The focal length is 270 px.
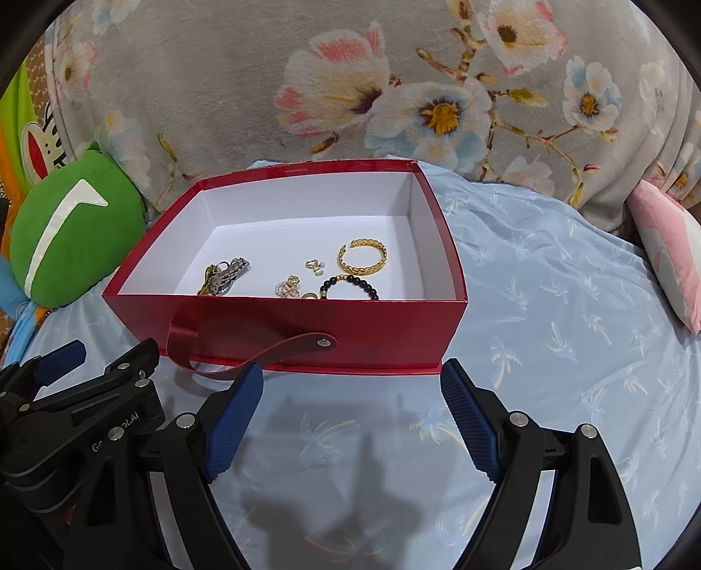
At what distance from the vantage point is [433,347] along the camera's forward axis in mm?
200

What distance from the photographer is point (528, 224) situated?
352 mm

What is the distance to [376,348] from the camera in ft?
0.66

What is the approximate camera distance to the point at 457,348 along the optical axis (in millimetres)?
242

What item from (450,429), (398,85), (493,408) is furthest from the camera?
(398,85)

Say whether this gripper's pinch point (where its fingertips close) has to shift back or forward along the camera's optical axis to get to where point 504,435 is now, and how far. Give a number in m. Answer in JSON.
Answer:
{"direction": "back", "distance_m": 0.062}

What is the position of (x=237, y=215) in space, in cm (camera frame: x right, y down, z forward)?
(-18.2, -12.6, 39.2)

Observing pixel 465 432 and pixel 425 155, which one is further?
pixel 425 155

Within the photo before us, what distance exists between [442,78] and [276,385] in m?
0.45

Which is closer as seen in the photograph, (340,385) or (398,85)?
(340,385)

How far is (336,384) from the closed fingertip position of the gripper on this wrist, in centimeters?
10.1

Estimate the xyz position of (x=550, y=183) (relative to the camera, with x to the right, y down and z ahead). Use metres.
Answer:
(0.402, -0.226, 0.406)

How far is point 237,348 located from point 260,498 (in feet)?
0.41

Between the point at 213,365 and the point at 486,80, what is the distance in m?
0.53

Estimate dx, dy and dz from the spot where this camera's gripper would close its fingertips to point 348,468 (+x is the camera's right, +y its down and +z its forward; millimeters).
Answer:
(-4, 88, 38)

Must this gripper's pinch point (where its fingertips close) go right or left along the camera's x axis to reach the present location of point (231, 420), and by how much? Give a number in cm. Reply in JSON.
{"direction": "left", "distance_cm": 4.2}

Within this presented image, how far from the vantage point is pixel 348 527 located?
133 mm

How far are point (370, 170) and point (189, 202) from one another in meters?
0.26

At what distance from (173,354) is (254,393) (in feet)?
0.44

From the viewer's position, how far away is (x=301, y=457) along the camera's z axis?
0.568 feet

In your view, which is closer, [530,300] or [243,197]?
[530,300]

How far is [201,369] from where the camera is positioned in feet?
0.76

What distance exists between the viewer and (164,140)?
0.34m

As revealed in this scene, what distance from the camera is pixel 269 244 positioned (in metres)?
0.36

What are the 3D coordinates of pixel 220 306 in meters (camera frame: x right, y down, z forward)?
(-0.092, 0.008, 0.175)

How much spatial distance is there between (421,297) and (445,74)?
0.34m

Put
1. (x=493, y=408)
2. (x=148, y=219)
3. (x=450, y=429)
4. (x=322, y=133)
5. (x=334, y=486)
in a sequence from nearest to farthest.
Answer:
(x=493, y=408) < (x=334, y=486) < (x=450, y=429) < (x=322, y=133) < (x=148, y=219)
